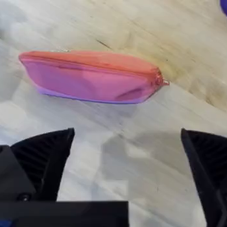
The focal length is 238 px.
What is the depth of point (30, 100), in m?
0.443
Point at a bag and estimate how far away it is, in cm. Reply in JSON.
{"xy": [90, 76], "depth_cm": 35.8}
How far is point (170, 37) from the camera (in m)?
0.447
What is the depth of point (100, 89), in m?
0.369
